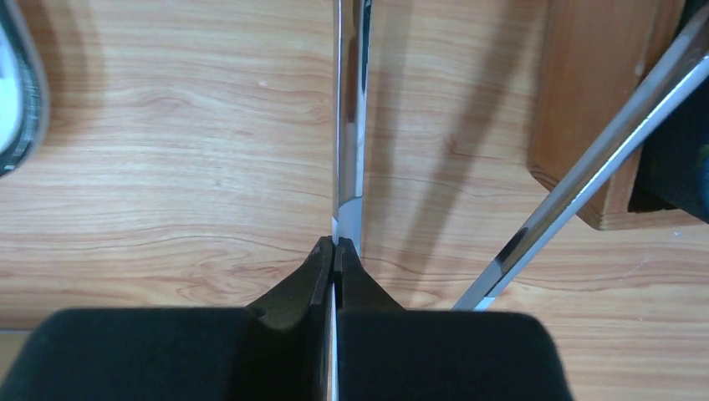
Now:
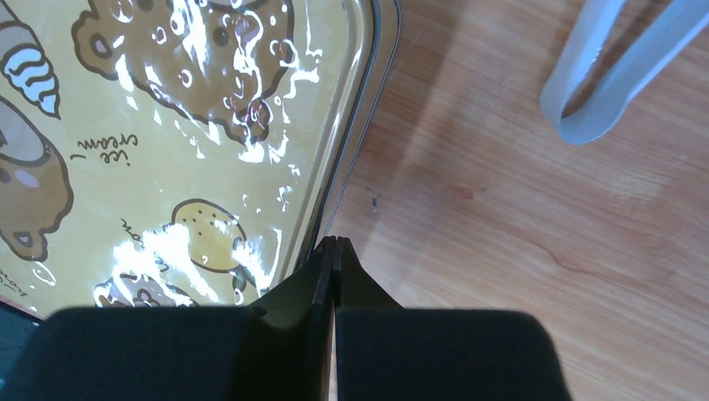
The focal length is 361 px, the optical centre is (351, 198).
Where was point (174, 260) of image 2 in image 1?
out of view
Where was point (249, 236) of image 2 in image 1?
out of view
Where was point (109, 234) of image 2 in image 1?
out of view
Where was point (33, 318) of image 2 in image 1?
out of view
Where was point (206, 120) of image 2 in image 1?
out of view
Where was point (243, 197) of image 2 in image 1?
out of view
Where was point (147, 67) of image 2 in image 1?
out of view
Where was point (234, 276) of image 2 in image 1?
out of view
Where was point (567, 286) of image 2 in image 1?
out of view
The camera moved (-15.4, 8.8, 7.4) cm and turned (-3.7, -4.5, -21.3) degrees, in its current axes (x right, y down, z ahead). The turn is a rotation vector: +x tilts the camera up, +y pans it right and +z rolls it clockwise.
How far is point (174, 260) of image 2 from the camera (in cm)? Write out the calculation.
In image 1: out of view, so can't triangulate
Depth by eye ≈ 20.9 cm
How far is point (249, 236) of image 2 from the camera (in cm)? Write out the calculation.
In image 1: out of view, so can't triangulate
Depth by eye ≈ 18.7 cm
